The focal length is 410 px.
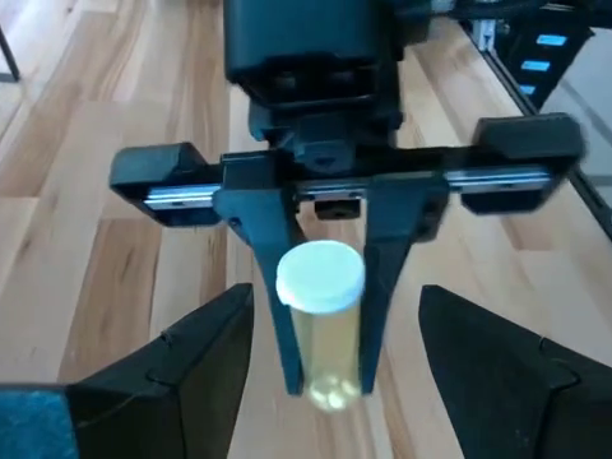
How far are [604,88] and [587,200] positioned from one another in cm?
252.1

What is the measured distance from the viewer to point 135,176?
16.8 cm

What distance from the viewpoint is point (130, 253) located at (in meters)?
0.277

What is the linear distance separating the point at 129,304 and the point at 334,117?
7.14 inches

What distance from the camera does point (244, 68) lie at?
116 millimetres

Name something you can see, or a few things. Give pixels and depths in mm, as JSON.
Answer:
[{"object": "yellowish medicine bottle", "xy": [320, 334], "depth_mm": 128}]

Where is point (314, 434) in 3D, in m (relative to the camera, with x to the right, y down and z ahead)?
(0.004, 0.111, 0.222)

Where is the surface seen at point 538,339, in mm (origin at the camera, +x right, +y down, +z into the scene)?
(42, 20, 74)

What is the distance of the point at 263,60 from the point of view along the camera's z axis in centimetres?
11.5

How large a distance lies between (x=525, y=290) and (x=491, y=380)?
0.863 ft

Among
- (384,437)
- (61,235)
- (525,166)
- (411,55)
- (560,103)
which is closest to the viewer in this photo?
(525,166)

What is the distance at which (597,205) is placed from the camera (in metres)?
0.365

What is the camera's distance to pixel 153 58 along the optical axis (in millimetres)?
427

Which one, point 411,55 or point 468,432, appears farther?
point 411,55

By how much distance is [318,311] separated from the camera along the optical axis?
119 millimetres

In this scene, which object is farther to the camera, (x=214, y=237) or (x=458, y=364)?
(x=214, y=237)

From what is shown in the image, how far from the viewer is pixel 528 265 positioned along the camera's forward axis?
0.317m

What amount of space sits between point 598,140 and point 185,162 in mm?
2389
